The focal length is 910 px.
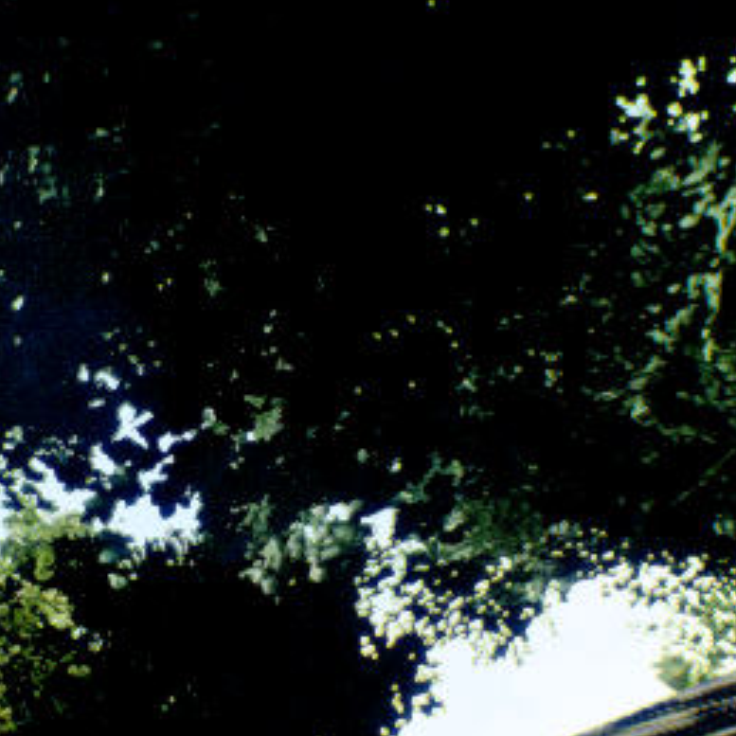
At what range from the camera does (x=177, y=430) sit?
26.3 ft

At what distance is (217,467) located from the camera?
8.03m

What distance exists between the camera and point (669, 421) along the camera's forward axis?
2969 centimetres

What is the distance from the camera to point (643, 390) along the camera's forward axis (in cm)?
3114

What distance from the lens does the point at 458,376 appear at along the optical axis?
593 cm

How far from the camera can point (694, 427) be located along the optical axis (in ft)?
95.8

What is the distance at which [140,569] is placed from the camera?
117ft

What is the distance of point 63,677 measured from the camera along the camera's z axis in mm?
36417

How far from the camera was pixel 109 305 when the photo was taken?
5967 mm

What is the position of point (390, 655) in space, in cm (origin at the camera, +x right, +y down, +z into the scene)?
(66, 1177, 3713)
